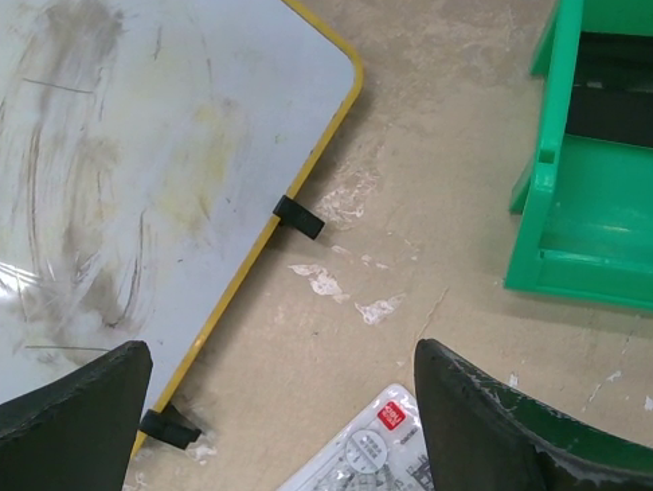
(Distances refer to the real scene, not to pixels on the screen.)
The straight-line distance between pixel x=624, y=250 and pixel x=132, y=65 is 11.6 inches.
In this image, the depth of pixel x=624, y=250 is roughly 12.0 inches.
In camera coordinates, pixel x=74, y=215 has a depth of 11.0 inches.
